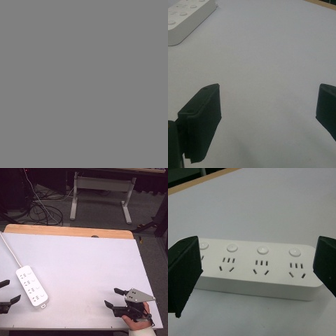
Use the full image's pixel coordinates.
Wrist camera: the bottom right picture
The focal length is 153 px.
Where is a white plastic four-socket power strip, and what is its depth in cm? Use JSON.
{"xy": [256, 269], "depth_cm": 18.7}
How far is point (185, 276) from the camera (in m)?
0.084
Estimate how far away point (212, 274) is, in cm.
18.5
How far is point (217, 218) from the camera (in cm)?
33.3
